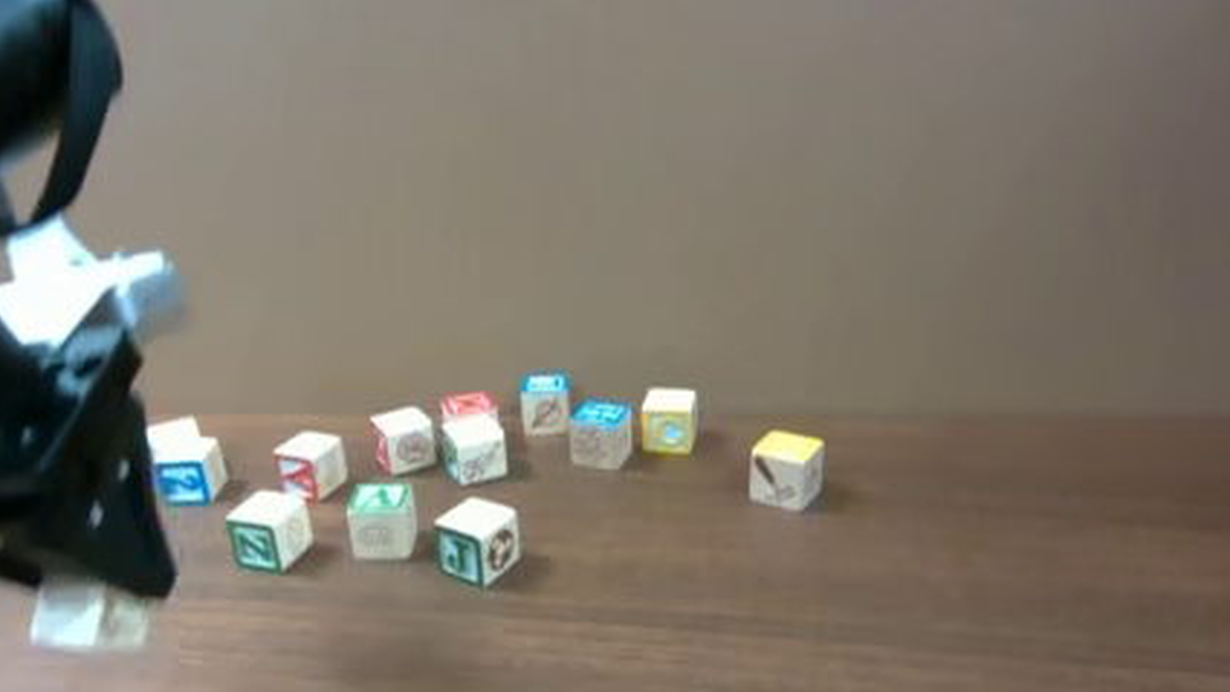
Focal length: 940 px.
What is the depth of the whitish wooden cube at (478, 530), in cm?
47.0
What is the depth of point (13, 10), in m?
0.252
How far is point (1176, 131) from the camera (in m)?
0.501
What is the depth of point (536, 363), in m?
0.637
